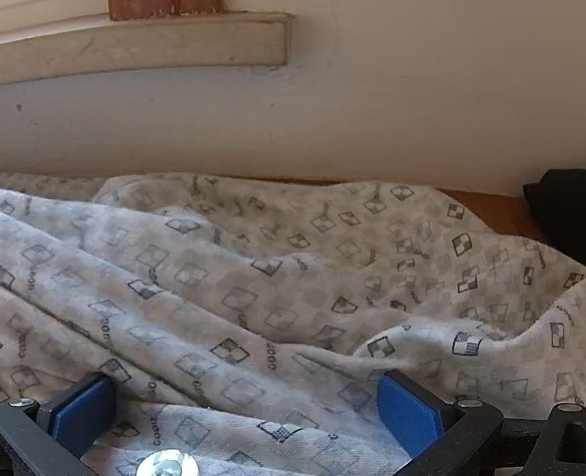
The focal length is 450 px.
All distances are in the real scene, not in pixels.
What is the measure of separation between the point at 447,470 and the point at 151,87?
29.9cm

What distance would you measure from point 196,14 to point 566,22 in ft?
0.871

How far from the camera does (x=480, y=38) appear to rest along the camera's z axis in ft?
0.924

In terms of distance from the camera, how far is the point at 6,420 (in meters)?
0.073

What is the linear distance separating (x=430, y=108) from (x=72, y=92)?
0.840 ft

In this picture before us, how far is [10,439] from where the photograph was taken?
0.066m

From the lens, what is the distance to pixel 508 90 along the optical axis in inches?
11.65

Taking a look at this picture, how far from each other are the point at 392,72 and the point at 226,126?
0.120 m

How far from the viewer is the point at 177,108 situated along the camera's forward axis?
12.04 inches

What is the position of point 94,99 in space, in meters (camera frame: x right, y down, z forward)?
(-0.140, -0.104, 0.301)

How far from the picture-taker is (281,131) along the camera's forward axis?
314 millimetres

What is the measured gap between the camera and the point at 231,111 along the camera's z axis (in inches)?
12.11

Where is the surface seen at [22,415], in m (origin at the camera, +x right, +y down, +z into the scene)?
(-0.056, 0.036, 0.078)

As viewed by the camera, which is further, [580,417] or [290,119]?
[290,119]

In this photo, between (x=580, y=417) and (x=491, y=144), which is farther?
(x=491, y=144)

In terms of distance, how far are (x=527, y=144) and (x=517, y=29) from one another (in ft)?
0.286

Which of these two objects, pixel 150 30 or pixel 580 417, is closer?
pixel 580 417

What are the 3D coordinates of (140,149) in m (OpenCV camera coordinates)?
(-0.110, -0.066, 0.318)

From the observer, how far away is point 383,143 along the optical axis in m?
0.316

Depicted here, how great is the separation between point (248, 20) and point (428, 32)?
0.120 meters

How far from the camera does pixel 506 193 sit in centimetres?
33.2
